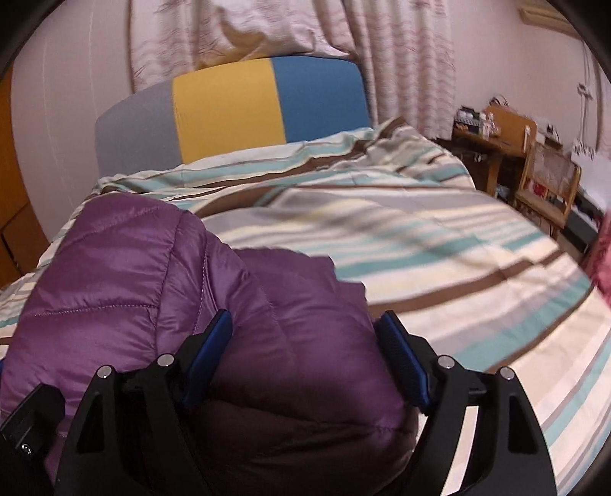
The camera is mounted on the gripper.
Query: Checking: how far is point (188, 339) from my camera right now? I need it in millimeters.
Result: 82 mm.
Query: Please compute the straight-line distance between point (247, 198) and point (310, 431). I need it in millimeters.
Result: 318 mm.
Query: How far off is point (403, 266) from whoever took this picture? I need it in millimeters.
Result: 221 mm.
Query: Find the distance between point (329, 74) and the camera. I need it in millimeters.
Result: 762 mm.
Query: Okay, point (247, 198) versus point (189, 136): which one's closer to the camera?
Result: Point (247, 198).
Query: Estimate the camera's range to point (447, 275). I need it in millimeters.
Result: 205 mm.
